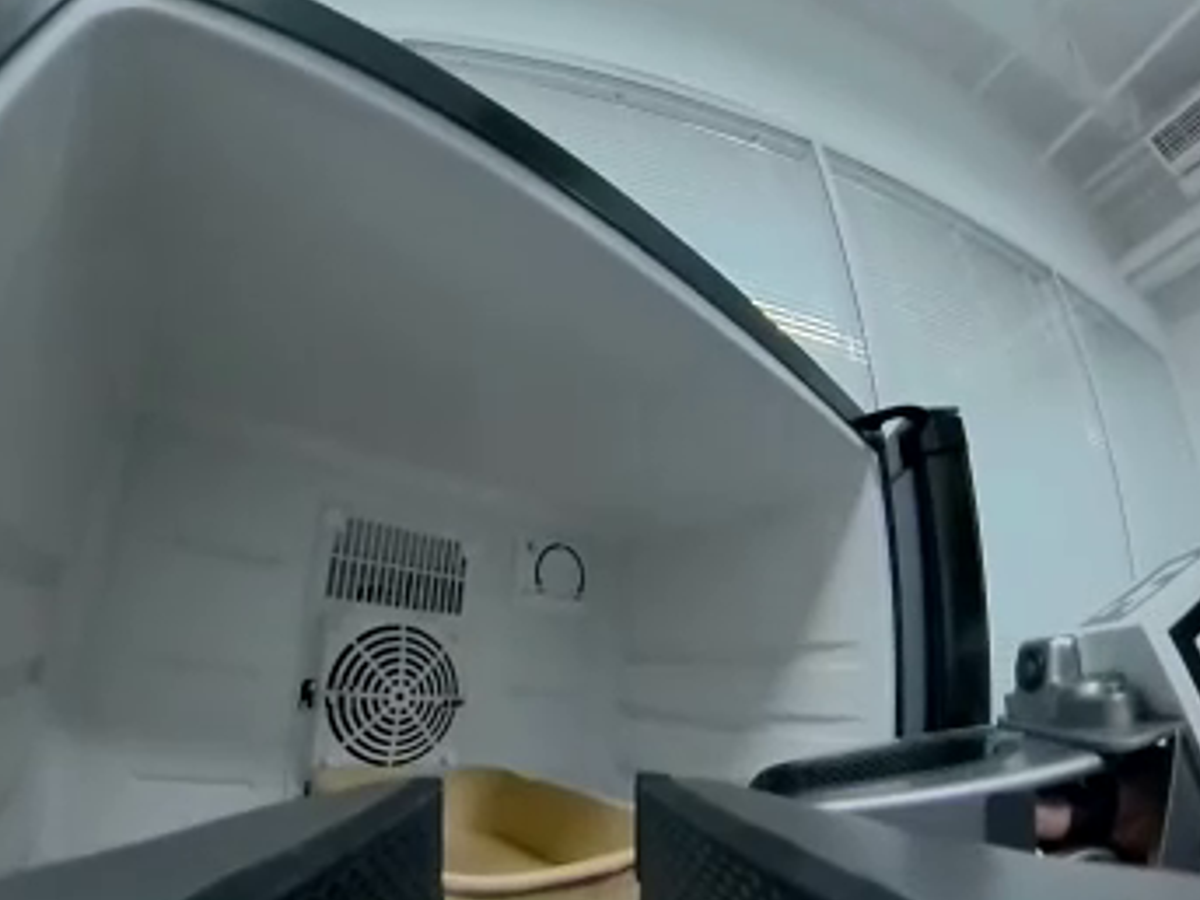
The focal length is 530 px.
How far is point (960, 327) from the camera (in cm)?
108.6
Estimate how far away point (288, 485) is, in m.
0.277
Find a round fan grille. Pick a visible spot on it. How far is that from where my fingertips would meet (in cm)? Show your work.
Where the fingertips would meet: pixel (573, 772), depth ≈ 11.0 cm
Round fan grille: pixel (393, 684), depth ≈ 28.5 cm
Ahead = object depth - fingertip depth = 28.5 - 11.0 = 17.5 cm
Right of the fingertips ≈ -8.9 cm
Down from the fingertips ≈ 3.4 cm
Distance = √(ahead² + right² + down²) = √(17.5² + (-8.9)² + 3.4²) = 19.9 cm
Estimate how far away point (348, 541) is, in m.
0.294
